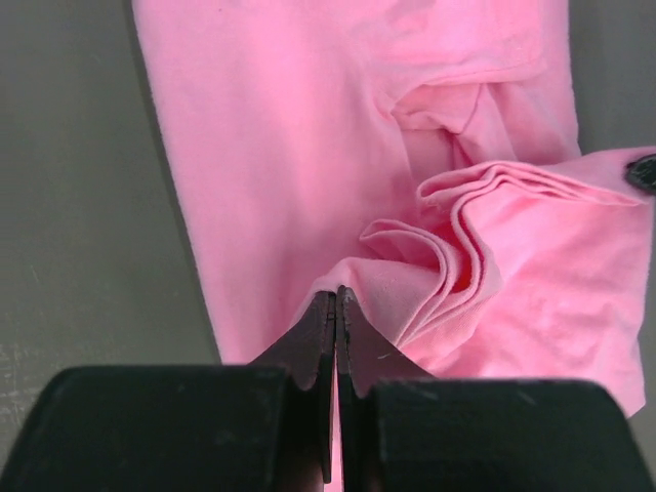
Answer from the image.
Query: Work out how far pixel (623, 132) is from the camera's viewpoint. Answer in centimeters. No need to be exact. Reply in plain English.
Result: I'd say 27 centimetres.
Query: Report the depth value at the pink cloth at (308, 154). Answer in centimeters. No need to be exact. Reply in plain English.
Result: That's 18 centimetres.
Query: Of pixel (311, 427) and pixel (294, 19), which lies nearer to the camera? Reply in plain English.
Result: It's pixel (311, 427).
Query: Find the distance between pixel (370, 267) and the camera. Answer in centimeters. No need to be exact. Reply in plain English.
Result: Maybe 15 centimetres.
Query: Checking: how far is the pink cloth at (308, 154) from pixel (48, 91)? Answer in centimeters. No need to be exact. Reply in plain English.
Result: Looks like 11 centimetres.
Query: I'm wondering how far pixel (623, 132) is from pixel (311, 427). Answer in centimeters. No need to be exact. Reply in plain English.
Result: It's about 31 centimetres.
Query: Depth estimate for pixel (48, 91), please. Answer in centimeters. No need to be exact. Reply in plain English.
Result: Looks like 16 centimetres.
